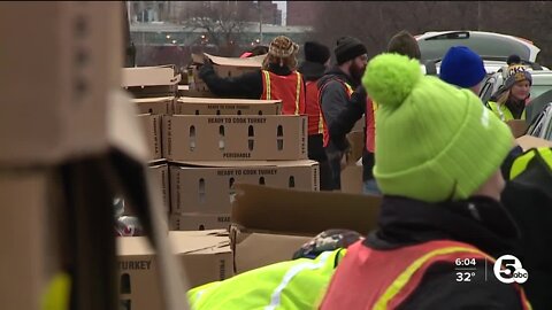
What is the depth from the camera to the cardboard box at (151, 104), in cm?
1301.5
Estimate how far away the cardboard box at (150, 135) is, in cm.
1191.5
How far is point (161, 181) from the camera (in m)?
11.682
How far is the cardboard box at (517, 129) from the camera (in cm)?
982.4
